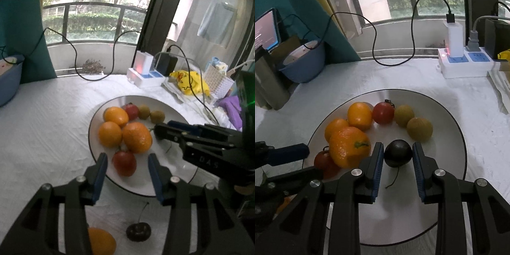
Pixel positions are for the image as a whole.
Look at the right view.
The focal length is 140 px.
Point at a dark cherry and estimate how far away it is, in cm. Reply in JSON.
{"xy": [398, 153], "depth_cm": 11.2}
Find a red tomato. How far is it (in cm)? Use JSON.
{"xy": [325, 163], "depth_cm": 12.3}
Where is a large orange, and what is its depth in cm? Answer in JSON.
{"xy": [348, 147], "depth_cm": 11.9}
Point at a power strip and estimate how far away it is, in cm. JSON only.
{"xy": [463, 65], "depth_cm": 20.0}
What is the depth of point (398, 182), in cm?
12.4
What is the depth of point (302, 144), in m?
0.129
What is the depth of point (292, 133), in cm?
20.6
